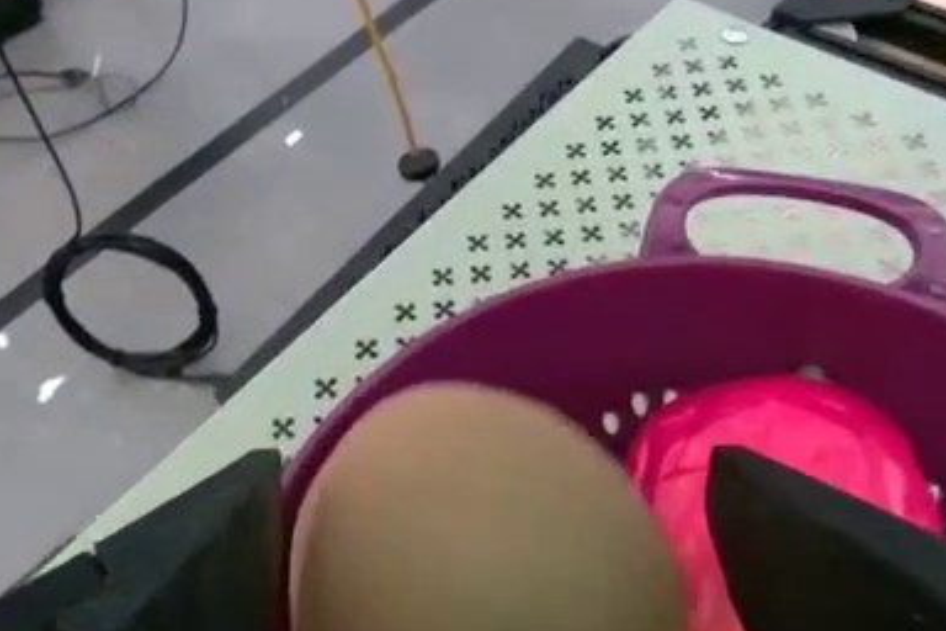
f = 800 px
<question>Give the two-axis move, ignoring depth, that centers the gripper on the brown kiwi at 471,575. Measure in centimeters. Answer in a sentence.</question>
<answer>Relative to where the gripper currently aims, the brown kiwi at 471,575 lies 0.3 cm left and 0.6 cm down.</answer>
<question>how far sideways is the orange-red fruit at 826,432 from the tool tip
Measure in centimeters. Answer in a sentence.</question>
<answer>For the fingers to line up with the orange-red fruit at 826,432, the hand should shift 5.5 cm right.</answer>
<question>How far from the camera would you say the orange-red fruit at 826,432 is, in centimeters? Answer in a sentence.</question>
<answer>Along the camera's viewing axis, the orange-red fruit at 826,432 is 12.6 cm out.</answer>
